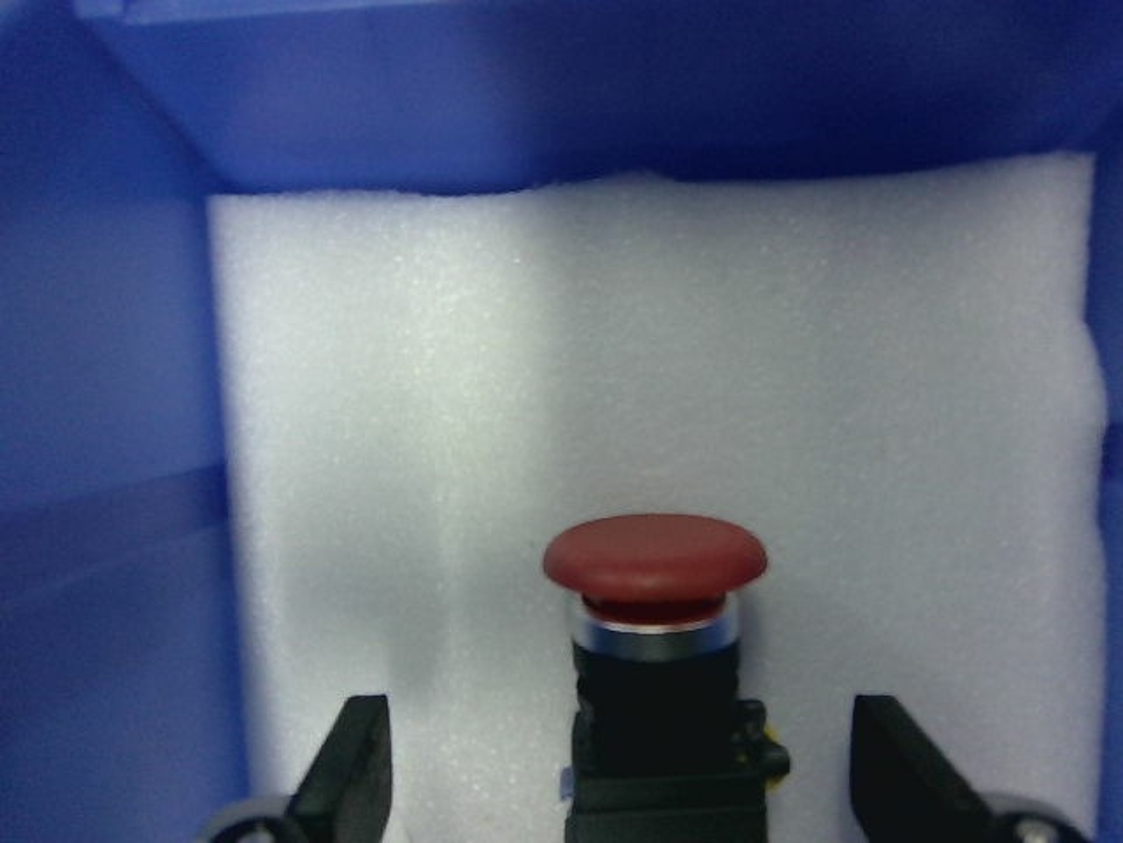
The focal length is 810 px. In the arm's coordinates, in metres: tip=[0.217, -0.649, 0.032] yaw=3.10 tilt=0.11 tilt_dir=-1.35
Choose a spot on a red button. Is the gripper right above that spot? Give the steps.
Red button: at (653, 615)
Where the gripper would land: (629, 716)
Offset right in the image ≈ 0.004 m
Offset up in the image ≈ 0.026 m
Image right, in the arm's axes = (cos(yaw), sin(yaw)) = (cos(3.10), sin(3.10)) = (-0.999, 0.042)
Image up, in the arm's axes = (-sin(yaw), cos(yaw)) = (-0.042, -0.999)
Move = offset right · image right + offset up · image up = 0.004 · (-0.999, 0.042) + 0.026 · (-0.042, -0.999) = (-0.005, -0.026) m
Goal = tip + move = (0.217, -0.649) + (-0.005, -0.026) = (0.212, -0.675) m
Distance to move = √((-0.005)² + (-0.026)²) = 0.026 m
Lined up (within 0.02 m)? 0.026 ≥ 0.02, so no
